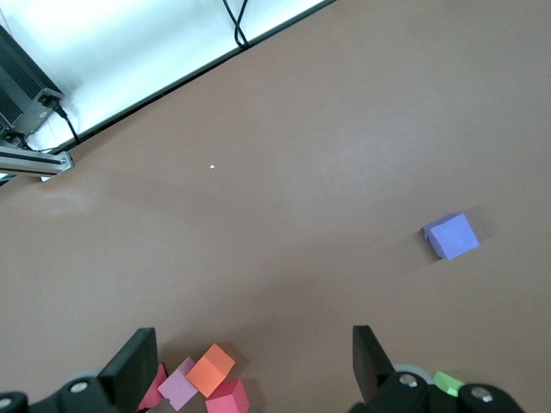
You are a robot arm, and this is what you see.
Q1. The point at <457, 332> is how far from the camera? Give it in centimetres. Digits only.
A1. 62.2

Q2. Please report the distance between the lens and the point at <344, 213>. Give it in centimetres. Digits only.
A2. 65.1

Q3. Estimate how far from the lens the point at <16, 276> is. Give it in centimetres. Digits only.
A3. 77.3

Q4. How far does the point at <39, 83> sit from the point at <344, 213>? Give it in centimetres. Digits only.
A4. 70.3

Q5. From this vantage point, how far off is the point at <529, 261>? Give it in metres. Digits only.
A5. 0.600

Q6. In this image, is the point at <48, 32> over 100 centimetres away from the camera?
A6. no

